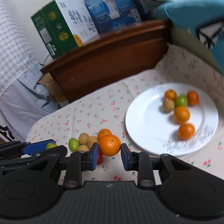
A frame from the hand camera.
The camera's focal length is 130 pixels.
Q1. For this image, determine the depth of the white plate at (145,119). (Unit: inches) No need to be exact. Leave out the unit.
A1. 11

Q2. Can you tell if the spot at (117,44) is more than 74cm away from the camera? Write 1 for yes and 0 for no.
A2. 0

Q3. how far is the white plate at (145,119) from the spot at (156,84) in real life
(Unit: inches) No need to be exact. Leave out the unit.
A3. 6

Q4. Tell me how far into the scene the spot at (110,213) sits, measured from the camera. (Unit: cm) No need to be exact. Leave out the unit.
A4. 4

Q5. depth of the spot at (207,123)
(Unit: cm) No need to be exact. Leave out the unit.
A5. 20

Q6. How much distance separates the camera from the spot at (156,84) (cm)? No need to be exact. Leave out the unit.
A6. 36

